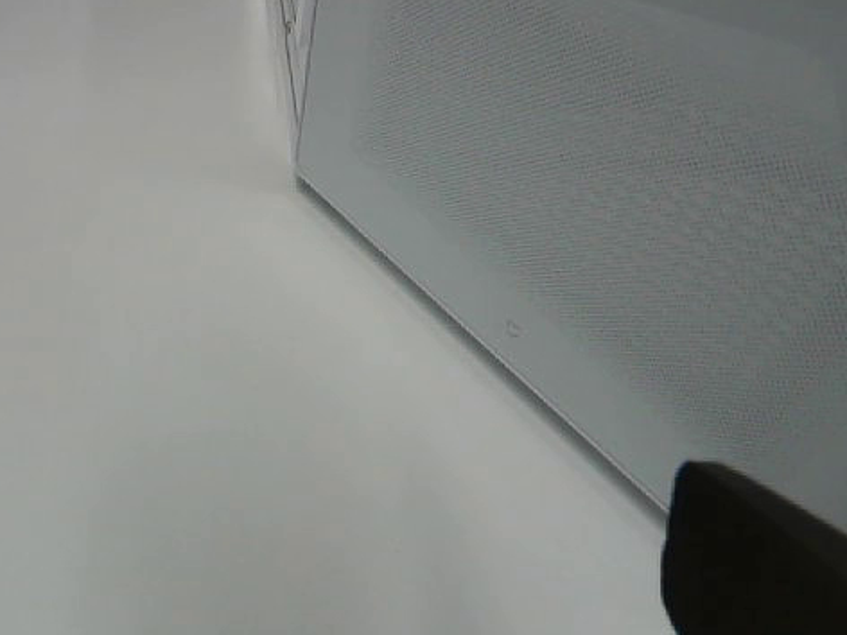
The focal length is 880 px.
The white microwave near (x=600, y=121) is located 27 cm from the end effector's fingertips.
